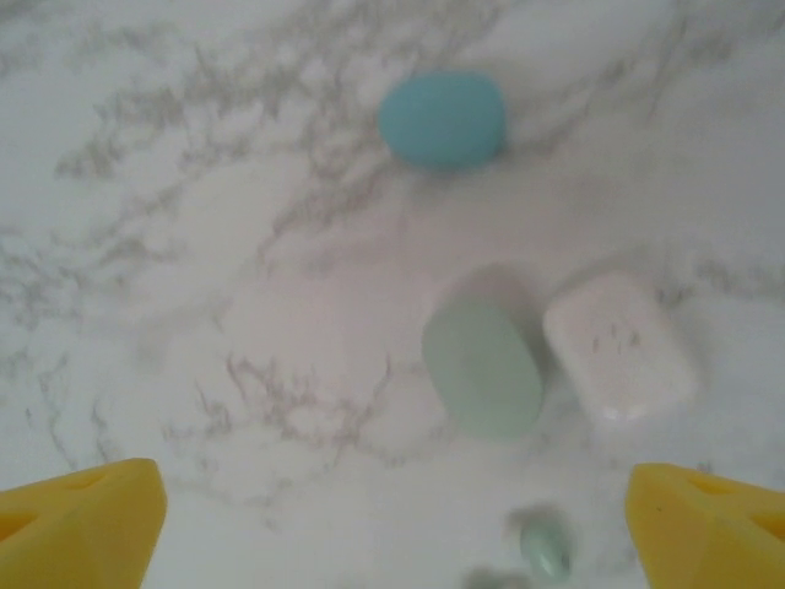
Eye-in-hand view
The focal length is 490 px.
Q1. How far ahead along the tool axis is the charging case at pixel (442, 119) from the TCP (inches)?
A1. approx. 6.5 inches

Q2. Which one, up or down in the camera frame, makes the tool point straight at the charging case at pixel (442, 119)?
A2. up

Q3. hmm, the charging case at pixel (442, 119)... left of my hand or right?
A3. right

